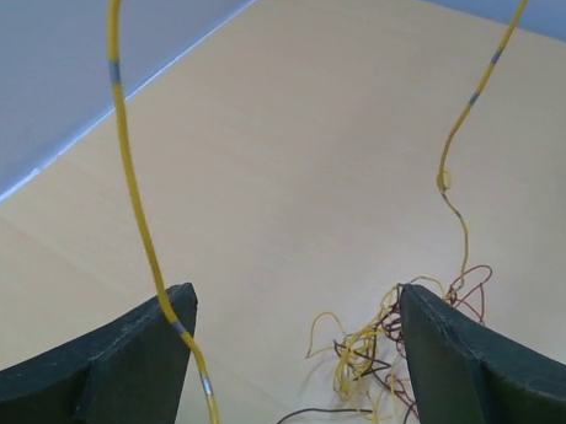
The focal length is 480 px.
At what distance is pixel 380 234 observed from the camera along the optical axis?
471 mm

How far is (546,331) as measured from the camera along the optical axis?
393 mm

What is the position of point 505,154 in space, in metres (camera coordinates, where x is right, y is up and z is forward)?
(0.247, 0.064, 0.522)

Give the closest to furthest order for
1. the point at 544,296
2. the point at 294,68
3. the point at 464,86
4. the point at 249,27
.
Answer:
1. the point at 544,296
2. the point at 464,86
3. the point at 294,68
4. the point at 249,27

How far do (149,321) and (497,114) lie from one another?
55.3 centimetres

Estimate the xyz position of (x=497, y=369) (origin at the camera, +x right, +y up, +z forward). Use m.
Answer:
(0.036, -0.026, 0.077)

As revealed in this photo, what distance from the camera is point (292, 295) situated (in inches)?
17.24

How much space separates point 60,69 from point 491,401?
1.904 feet

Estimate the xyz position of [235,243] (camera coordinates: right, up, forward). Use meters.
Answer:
(-0.046, -0.032, 0.479)

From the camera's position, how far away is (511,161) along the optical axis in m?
0.52

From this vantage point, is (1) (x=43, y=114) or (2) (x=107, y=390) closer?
(2) (x=107, y=390)

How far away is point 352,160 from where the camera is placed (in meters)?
0.54

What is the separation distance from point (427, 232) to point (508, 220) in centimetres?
8.4

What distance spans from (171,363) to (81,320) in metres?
0.36

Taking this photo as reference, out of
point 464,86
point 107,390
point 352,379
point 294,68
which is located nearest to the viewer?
point 107,390

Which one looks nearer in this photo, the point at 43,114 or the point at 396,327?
the point at 396,327

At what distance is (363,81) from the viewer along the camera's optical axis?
61.8 centimetres

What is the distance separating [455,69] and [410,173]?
0.640 feet

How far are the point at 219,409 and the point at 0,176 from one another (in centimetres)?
35.7

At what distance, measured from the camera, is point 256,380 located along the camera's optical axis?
1.287ft

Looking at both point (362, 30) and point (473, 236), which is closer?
point (473, 236)

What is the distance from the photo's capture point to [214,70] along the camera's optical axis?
2.144 feet

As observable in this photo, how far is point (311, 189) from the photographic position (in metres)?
0.51
